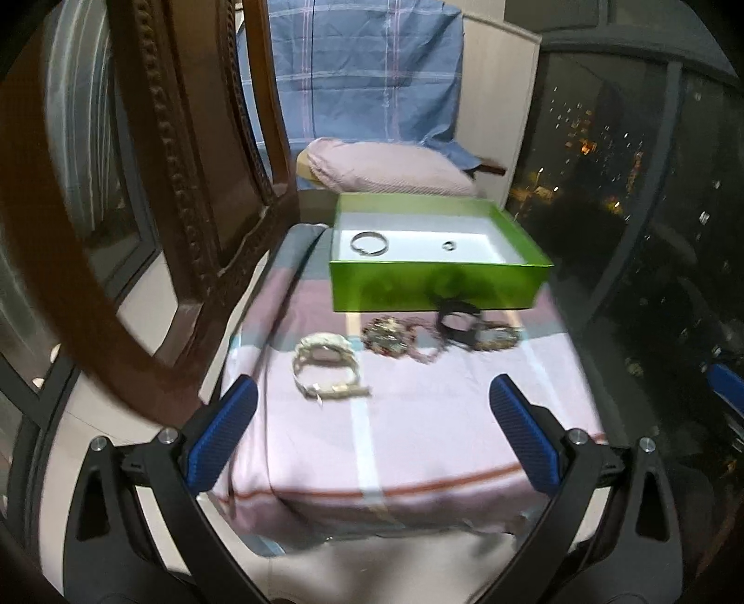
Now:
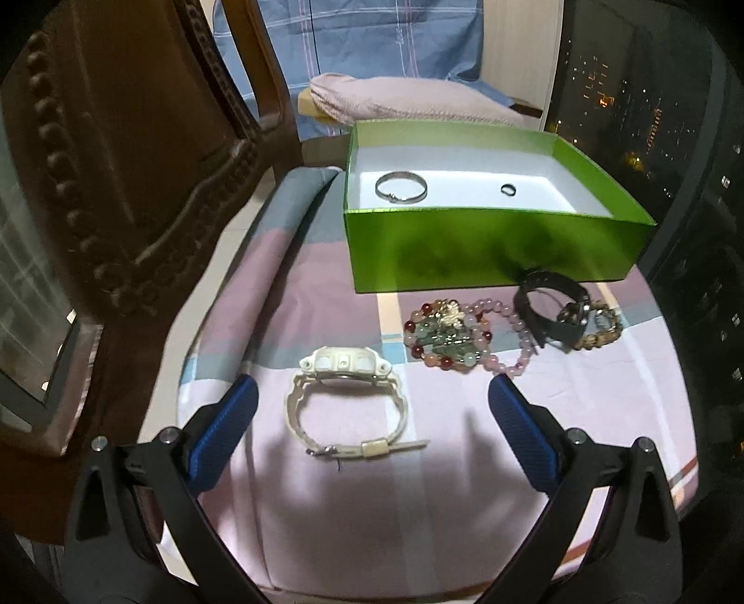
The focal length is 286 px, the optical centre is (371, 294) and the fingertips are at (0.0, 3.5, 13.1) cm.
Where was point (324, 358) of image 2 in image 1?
[314, 337]
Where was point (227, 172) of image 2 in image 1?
[258, 228]
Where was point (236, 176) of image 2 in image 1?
[263, 231]
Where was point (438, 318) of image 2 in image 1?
[382, 326]
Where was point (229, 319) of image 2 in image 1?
[258, 317]
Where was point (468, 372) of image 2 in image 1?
[399, 358]
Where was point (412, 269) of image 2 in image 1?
[370, 298]
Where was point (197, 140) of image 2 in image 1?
[243, 207]
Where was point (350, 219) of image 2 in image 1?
[333, 266]
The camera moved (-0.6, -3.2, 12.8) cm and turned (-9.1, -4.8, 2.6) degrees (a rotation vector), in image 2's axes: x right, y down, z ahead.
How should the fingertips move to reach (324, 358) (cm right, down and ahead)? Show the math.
Match in image 1: (314, 337)
Lens distortion: small
With the camera's turn undone = (314, 337) rotated by (9.1, 4.8, -2.6) degrees = (340, 293)
Shift in y = 293 - 358 = -65 px
Pixels from centre = 293 - 294 = -1 px
Depth = (focal length × move down - pixels from centre × move ahead) / shift = (286 × (-3.2) - (-1) × 12.8) / (-65) = (-915.2 - (-12.8)) / (-65) = -902.4 / (-65) = 13.9 cm
Right of the camera = (x - centre x) × depth / focal length = (324 - 371) × 13.9 / 286 = -2.3 cm
Down from the camera = (y - centre y) × depth / focal length = (358 - 294) × 13.9 / 286 = 3.1 cm
Offset = (right, down, depth) - fingertips = (-2.3, 3.1, 13.9) - (0.0, 3.5, 13.1) = (-2.3, -0.4, 0.8) cm
Between the fingers? maybe
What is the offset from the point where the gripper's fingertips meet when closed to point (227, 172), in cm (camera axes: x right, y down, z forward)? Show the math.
Match in image 1: (258, 228)
Lens distortion: too large to triangulate
Depth ≈ 17.2 cm
Right of the camera ≈ -10.3 cm
Down from the camera ≈ -8.8 cm
Offset = (right, down, depth) - fingertips = (-10.3, -8.8, 17.2) - (0.0, 3.5, 13.1) = (-10.3, -12.3, 4.1) cm
Between the fingers? no
